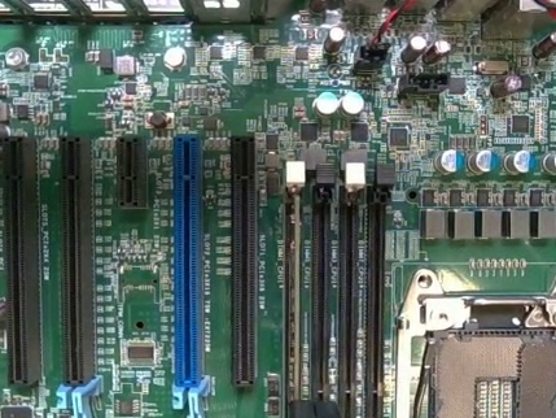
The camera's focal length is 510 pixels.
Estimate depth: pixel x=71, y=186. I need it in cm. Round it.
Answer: 19 cm
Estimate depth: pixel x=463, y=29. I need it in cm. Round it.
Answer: 19 cm
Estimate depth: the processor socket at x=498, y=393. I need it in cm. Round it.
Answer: 19 cm
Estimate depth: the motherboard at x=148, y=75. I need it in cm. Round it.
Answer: 19 cm
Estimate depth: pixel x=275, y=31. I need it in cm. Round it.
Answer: 19 cm
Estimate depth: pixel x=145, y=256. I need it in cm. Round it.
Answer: 19 cm
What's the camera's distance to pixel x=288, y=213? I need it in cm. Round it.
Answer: 19 cm
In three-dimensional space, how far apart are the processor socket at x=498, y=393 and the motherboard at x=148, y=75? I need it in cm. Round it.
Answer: 18 cm
